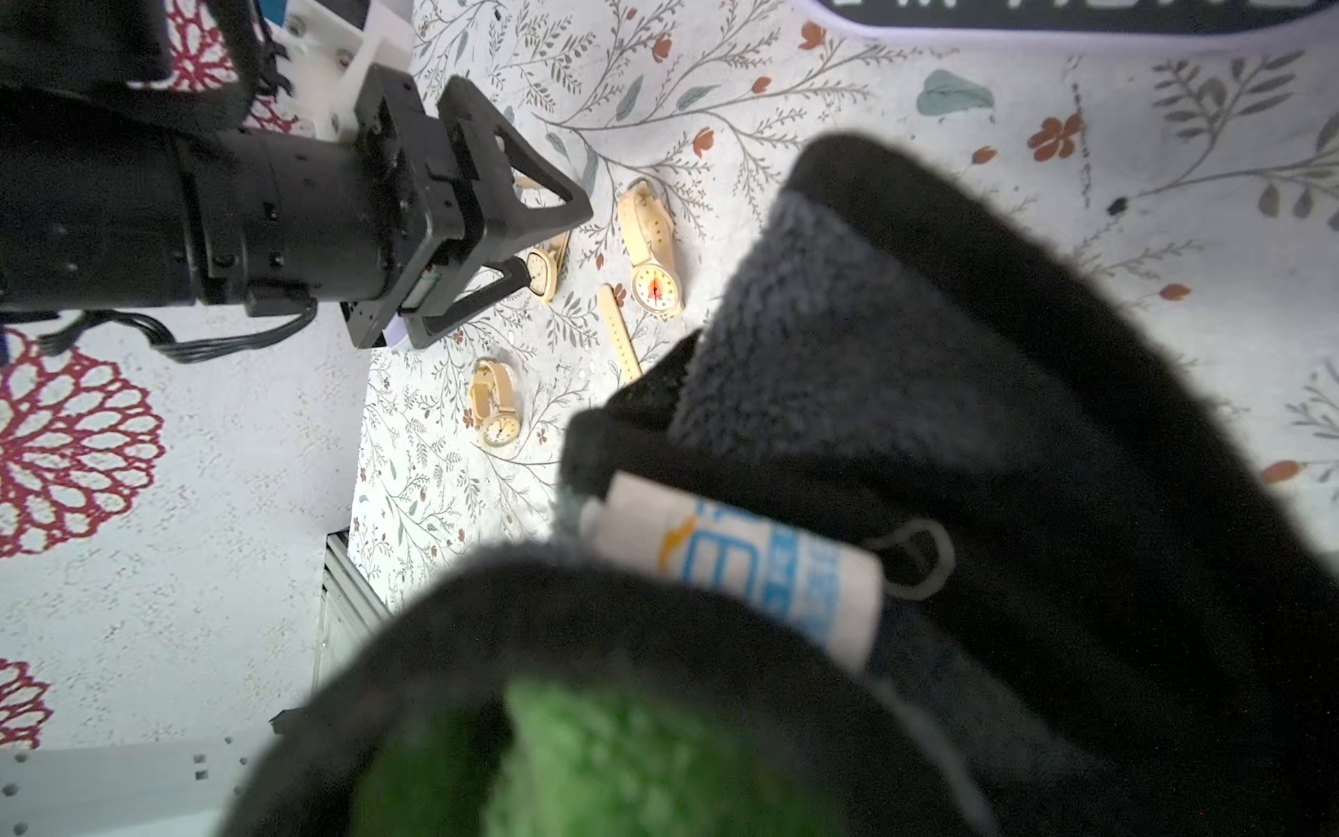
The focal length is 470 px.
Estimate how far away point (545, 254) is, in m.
0.359
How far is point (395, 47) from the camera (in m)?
0.203
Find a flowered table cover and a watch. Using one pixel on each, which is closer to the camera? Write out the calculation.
Flowered table cover: pixel (1164, 164), depth ≈ 16.6 cm
Watch: pixel (490, 388), depth ≈ 41.5 cm
Compare the depths: 16.6 < 41.5
Answer: flowered table cover
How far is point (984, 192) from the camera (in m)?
0.199
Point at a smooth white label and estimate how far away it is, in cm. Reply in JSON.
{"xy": [667, 533], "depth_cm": 5.9}
